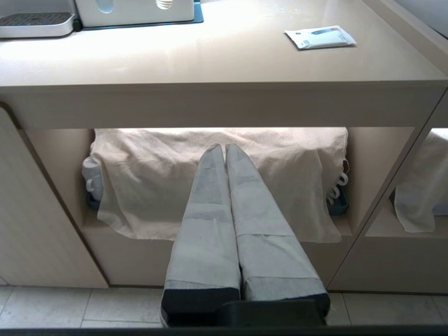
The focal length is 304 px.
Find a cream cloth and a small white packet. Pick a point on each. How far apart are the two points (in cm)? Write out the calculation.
Cream cloth: at (160, 186), depth ~ 89.9 cm
Small white packet: at (320, 37), depth ~ 64.5 cm
Difference in the image plane ~ 49.8 cm
Depth difference = 89.9 - 64.5 = 25.4 cm
Straight-line distance = sqrt(difference in the image plane**2 + depth difference**2) = sqrt(49.8**2 + 25.4**2) = 55.9 cm
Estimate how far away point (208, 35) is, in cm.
69.0
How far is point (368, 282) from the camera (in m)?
1.083
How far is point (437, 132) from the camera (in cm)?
79.7
